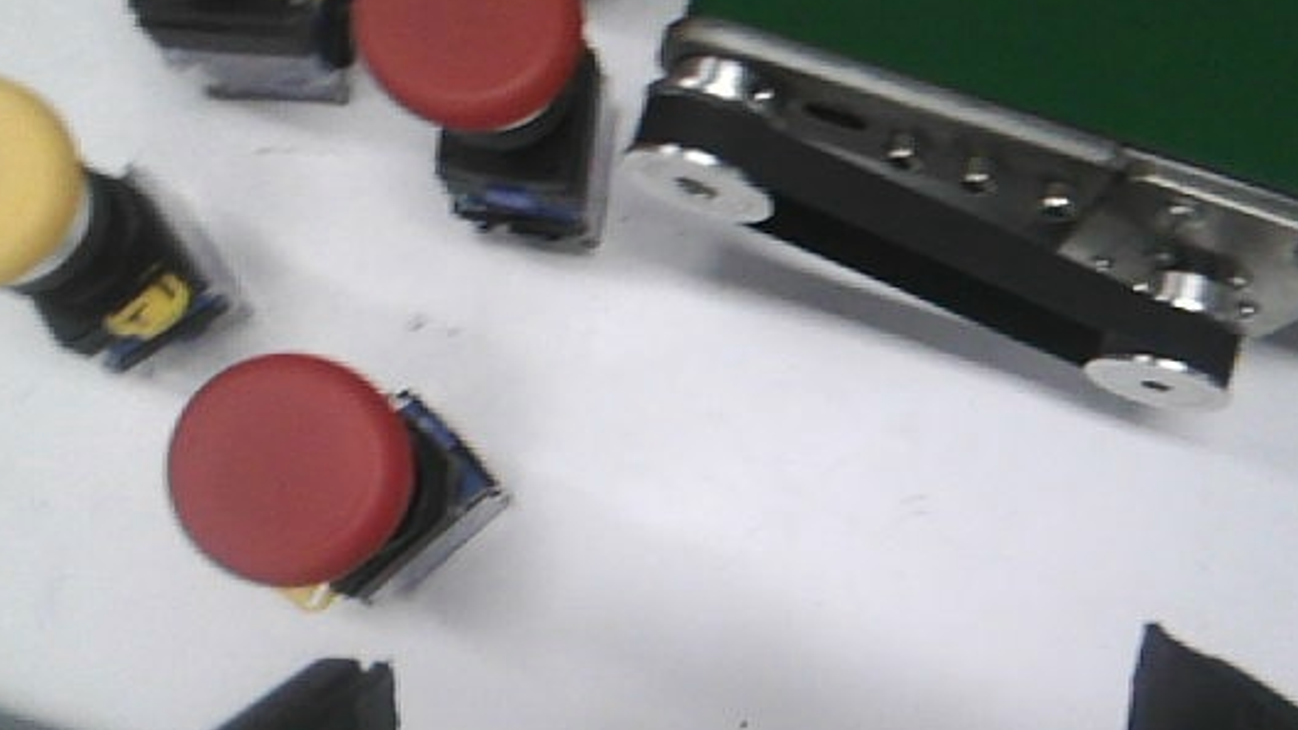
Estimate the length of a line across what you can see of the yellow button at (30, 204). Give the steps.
Actual size ≈ 3.0 cm
Endpoints: (30, 92), (30, 269)
Size in pixels = 269 - 92 = 177 px
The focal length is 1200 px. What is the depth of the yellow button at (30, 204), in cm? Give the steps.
Depth = focal length × actual size / size in pixels = 1200 × 3.0 / 177 = 20.3 cm
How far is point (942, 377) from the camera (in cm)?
27.3
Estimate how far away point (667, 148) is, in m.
0.205
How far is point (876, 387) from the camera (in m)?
0.272
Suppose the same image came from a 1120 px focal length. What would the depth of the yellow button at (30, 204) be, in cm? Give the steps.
Depth = focal length × actual size / size in pixels = 1120 × 3.0 / 177 = 19.0 cm
